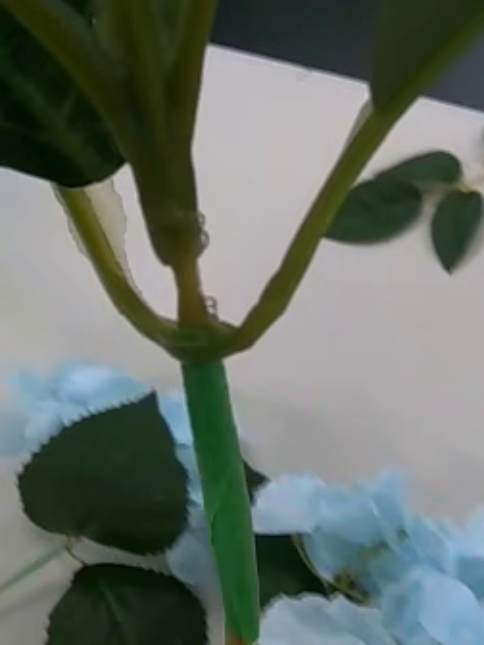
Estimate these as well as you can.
Distance from camera to the point at (108, 478): does it exceed 80 cm? True or false?
False.
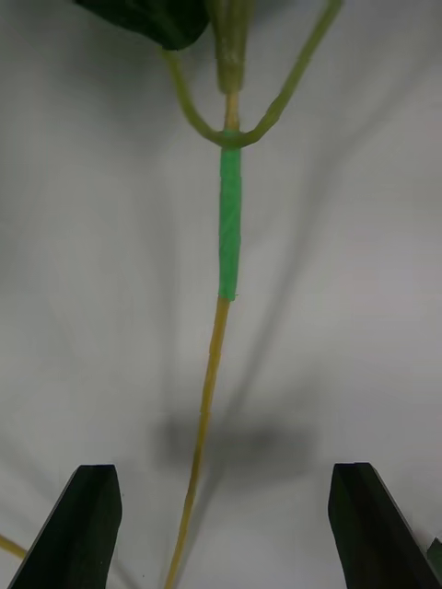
Distance from camera to the point at (414, 188): does it exceed 6 cm? True or false?
True.
